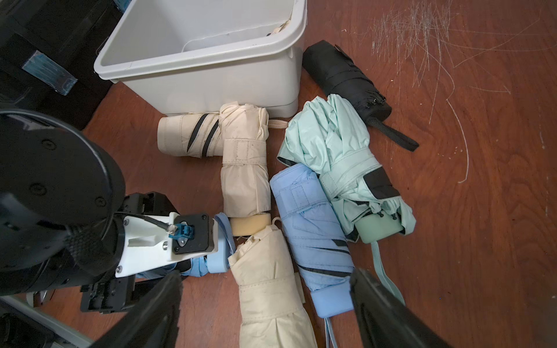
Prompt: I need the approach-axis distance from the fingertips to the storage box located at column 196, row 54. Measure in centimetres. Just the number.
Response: 17.9

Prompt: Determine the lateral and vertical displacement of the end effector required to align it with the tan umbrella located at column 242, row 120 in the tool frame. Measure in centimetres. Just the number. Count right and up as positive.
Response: [-3.6, 3.0]

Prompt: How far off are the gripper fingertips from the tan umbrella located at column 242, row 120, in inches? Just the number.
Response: 7.7

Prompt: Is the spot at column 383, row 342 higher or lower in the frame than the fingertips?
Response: lower

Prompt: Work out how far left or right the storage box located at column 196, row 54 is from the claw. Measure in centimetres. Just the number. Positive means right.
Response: -8.1

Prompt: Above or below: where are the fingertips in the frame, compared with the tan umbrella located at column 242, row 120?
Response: below

